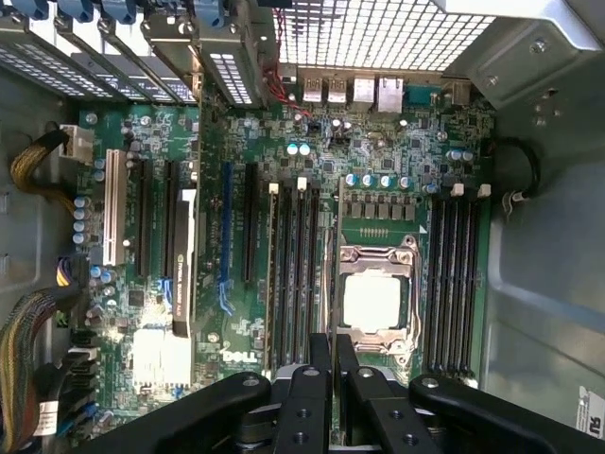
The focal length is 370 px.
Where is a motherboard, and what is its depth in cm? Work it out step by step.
Location: (238, 232)
Endpoints: (90, 260), (486, 260)
Span in pixels = 486 − 90 = 396 px
Real span ≈ 30.7 cm
Distance from the camera = focal length × real span / span in pixels = 370 × 30.7 / 396 = 28.7 cm
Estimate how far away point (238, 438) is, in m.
0.094
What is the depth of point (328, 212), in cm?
29.0
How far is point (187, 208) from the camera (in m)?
0.219
